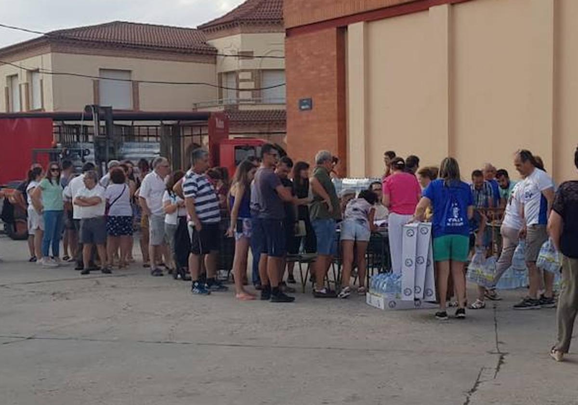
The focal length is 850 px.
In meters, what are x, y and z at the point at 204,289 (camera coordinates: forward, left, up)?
(11.60, 1.16, -1.18)

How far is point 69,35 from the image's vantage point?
44969 millimetres

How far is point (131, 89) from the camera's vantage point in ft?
152

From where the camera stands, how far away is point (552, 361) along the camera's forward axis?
758 centimetres

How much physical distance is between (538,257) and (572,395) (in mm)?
3538

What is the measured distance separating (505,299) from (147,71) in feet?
126

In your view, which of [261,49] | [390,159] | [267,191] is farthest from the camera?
[261,49]

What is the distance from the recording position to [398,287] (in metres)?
10.0

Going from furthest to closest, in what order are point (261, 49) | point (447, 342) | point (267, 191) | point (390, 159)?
point (261, 49)
point (390, 159)
point (267, 191)
point (447, 342)

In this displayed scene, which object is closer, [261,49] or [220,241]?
[220,241]

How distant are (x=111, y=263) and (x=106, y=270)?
552 millimetres

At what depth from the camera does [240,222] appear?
1120 centimetres

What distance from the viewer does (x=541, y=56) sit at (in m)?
14.0

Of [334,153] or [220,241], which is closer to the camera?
[220,241]

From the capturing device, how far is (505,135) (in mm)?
14844

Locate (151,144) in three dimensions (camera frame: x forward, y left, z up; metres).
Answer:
(27.72, 4.48, 1.90)

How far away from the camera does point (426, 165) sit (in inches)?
635

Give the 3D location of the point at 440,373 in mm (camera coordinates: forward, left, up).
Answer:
(7215, -1284, -1456)

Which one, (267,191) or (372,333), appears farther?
(267,191)

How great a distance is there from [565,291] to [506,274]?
145 inches

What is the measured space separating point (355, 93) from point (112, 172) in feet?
19.1

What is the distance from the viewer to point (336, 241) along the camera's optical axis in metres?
11.3

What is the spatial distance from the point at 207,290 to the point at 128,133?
19153 millimetres
